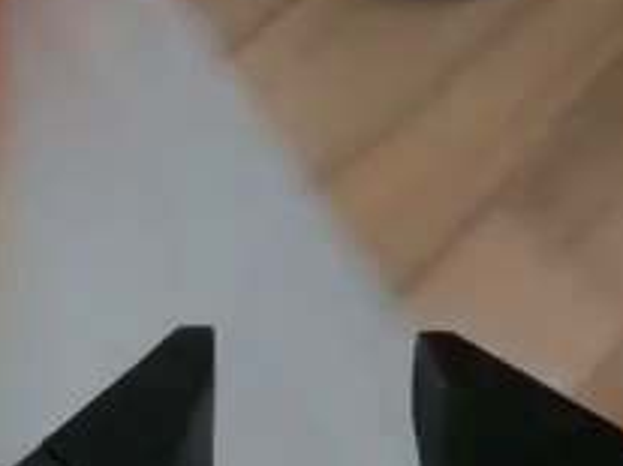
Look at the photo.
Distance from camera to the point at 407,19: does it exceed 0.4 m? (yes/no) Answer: No
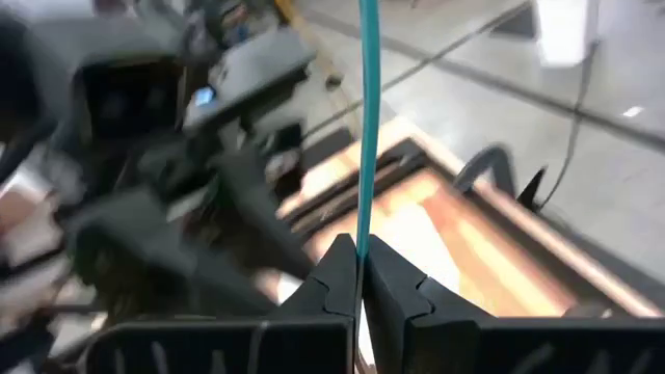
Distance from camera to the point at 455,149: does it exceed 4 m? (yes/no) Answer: No
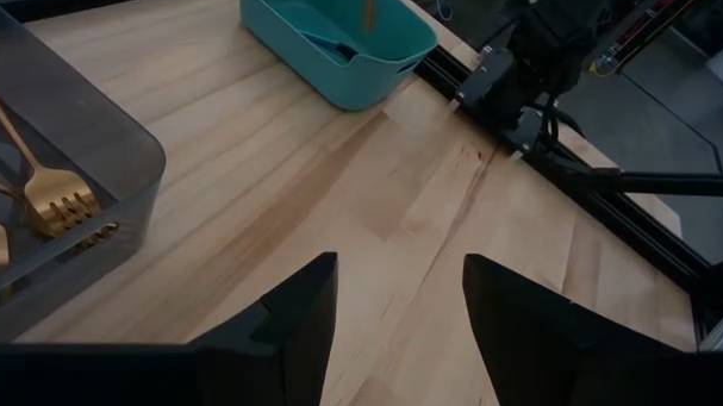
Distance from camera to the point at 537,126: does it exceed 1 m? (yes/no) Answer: No
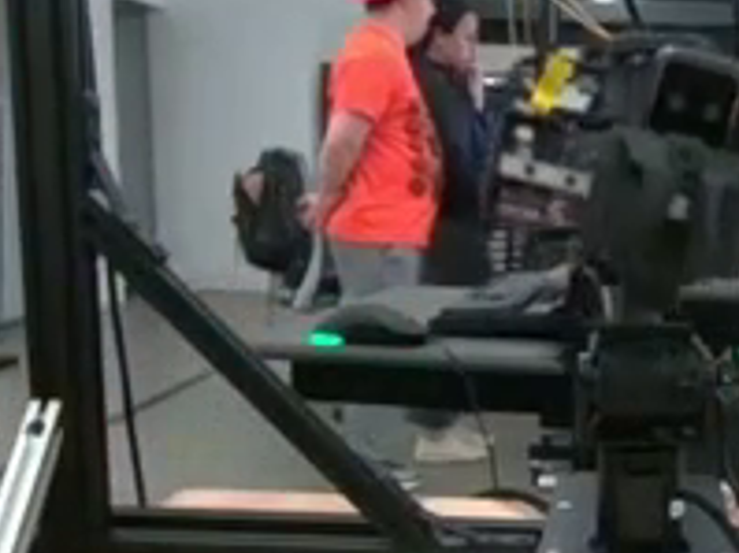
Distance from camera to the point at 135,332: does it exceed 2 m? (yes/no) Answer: No
